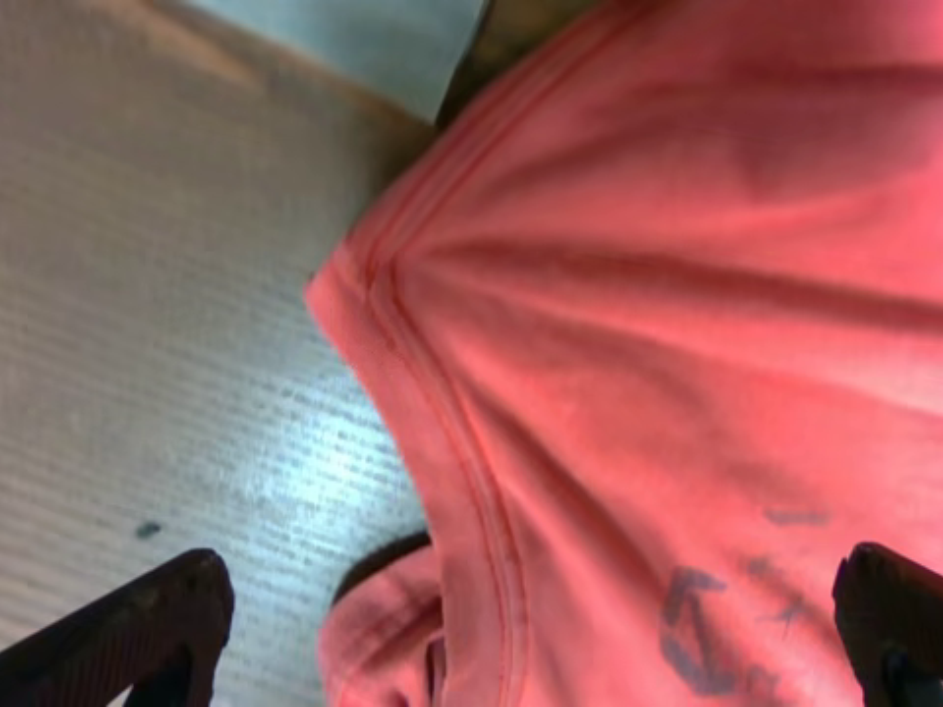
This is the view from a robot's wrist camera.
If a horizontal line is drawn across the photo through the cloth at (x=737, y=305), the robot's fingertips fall below it.
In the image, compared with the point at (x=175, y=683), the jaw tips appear higher.
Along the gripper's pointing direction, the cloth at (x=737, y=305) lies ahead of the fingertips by 3.8 inches.
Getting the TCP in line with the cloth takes 2.3 inches right and 0.2 inches up.
